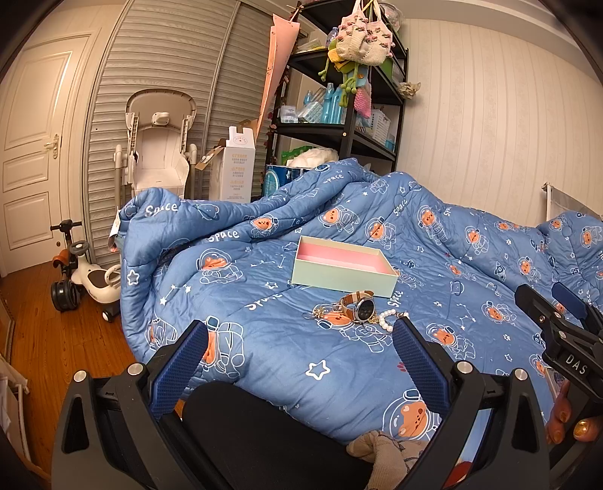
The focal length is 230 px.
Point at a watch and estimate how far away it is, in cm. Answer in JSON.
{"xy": [363, 313], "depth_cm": 34.9}
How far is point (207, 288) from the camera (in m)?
0.349
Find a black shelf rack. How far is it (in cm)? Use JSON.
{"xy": [344, 138], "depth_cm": 92.4}
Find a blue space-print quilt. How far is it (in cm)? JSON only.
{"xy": [212, 262], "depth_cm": 42.3}
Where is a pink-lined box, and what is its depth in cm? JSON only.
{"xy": [325, 266], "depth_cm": 41.7}
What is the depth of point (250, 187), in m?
0.819
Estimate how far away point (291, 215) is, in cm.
62.2
